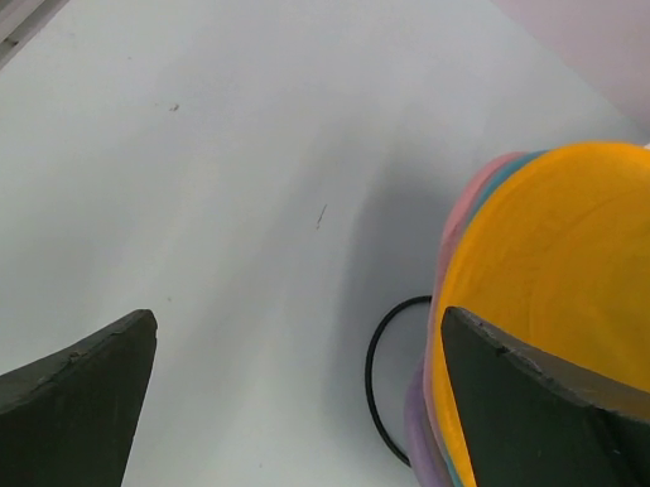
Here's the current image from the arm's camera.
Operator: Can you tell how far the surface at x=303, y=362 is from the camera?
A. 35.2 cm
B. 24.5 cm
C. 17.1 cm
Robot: A
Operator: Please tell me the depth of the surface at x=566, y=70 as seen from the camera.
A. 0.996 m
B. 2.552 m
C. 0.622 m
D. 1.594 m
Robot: C
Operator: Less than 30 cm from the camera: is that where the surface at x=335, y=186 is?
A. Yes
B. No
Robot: B
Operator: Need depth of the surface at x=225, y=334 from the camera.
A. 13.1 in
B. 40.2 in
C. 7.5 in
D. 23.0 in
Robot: A
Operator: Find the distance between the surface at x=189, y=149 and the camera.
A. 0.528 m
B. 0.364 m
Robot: B
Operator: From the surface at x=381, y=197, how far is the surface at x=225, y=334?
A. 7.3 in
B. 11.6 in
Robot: A
